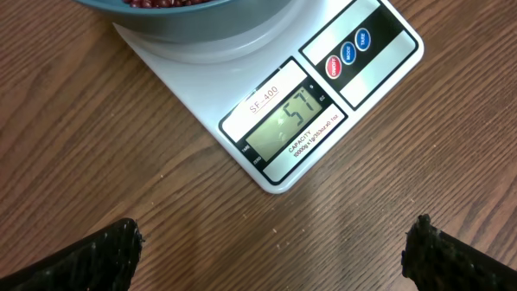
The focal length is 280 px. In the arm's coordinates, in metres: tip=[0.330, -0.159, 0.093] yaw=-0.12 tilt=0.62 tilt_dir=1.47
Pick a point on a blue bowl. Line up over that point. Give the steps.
Blue bowl: at (218, 19)
Where the gripper would land: (277, 208)
Error right in the image ≈ -0.027 m
Error up in the image ≈ 0.086 m
Image right, in the arm's axes = (cos(yaw), sin(yaw)) = (cos(-0.12), sin(-0.12)) = (0.993, -0.120)
Image up, in the arm's axes = (-sin(yaw), cos(yaw)) = (0.120, 0.993)
Move = error right · image right + error up · image up = -0.027 · (0.993, -0.120) + 0.086 · (0.120, 0.993) = (-0.016, 0.089) m
New position = tip + move = (0.330, -0.159) + (-0.016, 0.089) = (0.314, -0.070) m
Distance to move = √((-0.016)² + 0.089²) = 0.090 m
Already lined up (within 0.02 m)? 0.090 ≥ 0.02, so no
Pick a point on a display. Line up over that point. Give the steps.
Display: at (295, 113)
Where the gripper would land: (277, 208)
Error right in the image ≈ 0.011 m
Error up in the image ≈ 0.062 m
Image right, in the arm's axes = (cos(yaw), sin(yaw)) = (cos(-0.12), sin(-0.12)) = (0.993, -0.120)
Image up, in the arm's axes = (-sin(yaw), cos(yaw)) = (0.120, 0.993)
Move = error right · image right + error up · image up = 0.011 · (0.993, -0.120) + 0.062 · (0.120, 0.993) = (0.018, 0.060) m
New position = tip + move = (0.330, -0.159) + (0.018, 0.060) = (0.348, -0.099) m
Distance to move = √(0.018² + 0.060²) = 0.063 m
Already lined up (within 0.02 m)? 0.063 ≥ 0.02, so no
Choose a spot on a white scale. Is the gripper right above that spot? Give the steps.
White scale: at (279, 86)
Where the gripper would land: (277, 208)
Error right in the image ≈ 0.000 m
Error up in the image ≈ 0.080 m
Image right, in the arm's axes = (cos(yaw), sin(yaw)) = (cos(-0.12), sin(-0.12)) = (0.993, -0.120)
Image up, in the arm's axes = (-sin(yaw), cos(yaw)) = (0.120, 0.993)
Move = error right · image right + error up · image up = 0.000 · (0.993, -0.120) + 0.080 · (0.120, 0.993) = (0.010, 0.079) m
New position = tip + move = (0.330, -0.159) + (0.010, 0.079) = (0.340, -0.080) m
Distance to move = √(0.010² + 0.079²) = 0.080 m
Lined up (within 0.02 m)? 0.080 ≥ 0.02, so no
